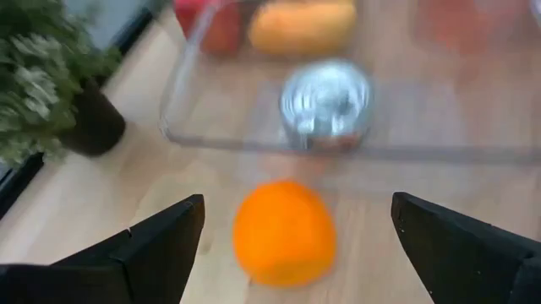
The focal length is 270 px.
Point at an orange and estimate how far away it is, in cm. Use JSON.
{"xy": [283, 232], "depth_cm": 17.6}
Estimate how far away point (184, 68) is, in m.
0.370
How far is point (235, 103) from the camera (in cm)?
32.1
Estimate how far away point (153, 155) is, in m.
0.308
